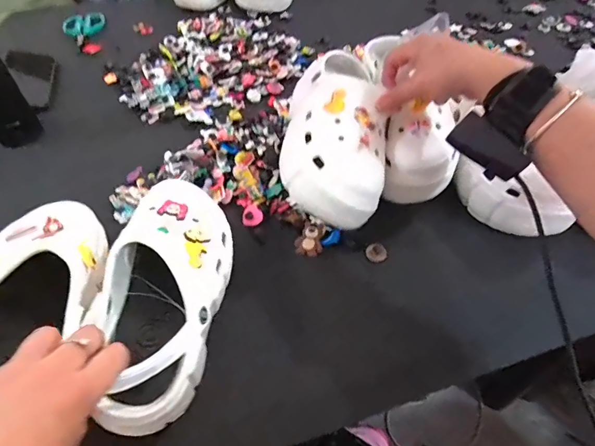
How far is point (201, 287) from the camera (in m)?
0.327
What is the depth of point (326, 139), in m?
0.430
